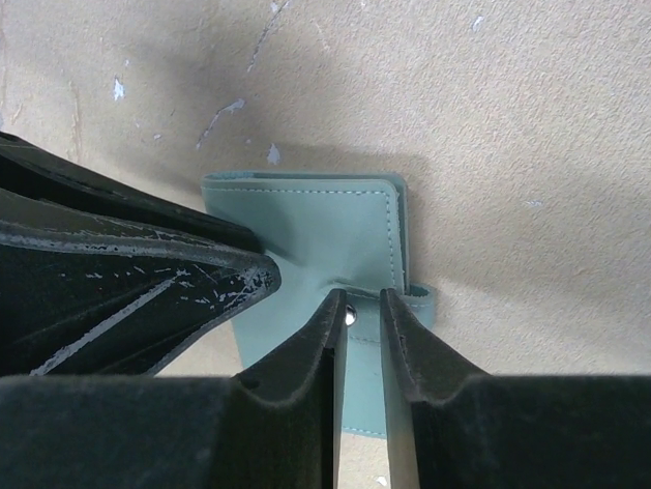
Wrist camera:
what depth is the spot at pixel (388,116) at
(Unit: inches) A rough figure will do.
about 6 inches
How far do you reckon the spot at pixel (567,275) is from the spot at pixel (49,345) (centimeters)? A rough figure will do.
about 15 centimeters
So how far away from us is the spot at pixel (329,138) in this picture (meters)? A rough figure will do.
about 0.15 meters
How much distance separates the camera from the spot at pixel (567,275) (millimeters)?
about 138 millimeters
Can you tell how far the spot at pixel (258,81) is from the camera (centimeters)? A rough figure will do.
about 16 centimeters
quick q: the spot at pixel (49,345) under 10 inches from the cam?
yes
